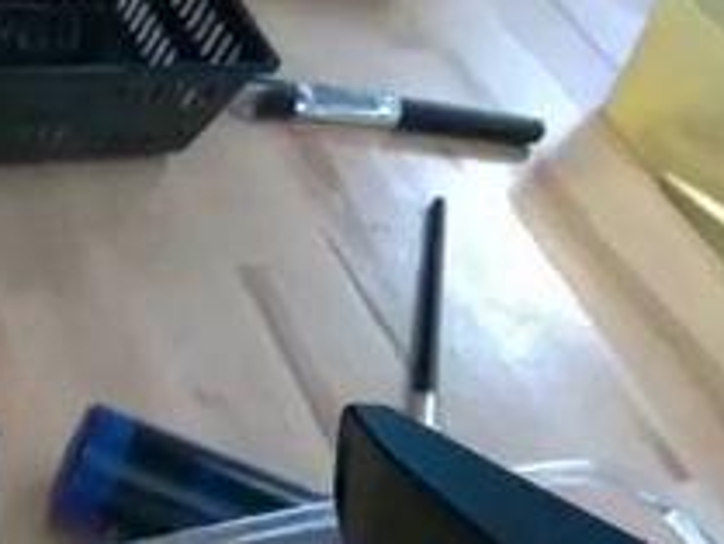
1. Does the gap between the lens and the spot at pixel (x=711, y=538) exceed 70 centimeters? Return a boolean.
False
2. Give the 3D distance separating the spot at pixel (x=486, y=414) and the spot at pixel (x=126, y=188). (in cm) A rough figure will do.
About 14 centimeters
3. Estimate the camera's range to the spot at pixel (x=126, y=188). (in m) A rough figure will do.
About 0.39 meters
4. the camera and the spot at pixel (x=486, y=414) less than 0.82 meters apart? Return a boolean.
True
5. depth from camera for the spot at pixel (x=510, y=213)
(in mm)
About 480 millimeters
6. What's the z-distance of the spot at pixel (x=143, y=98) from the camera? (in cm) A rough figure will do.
About 37 centimeters
